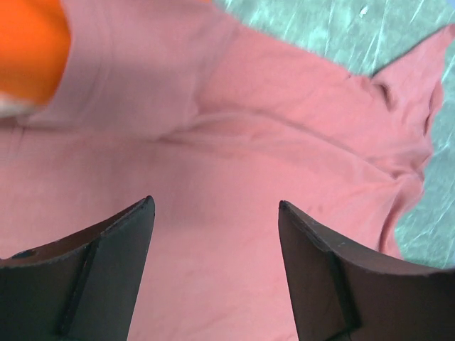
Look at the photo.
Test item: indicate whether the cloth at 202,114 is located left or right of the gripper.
Left

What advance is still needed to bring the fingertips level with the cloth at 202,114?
135 mm

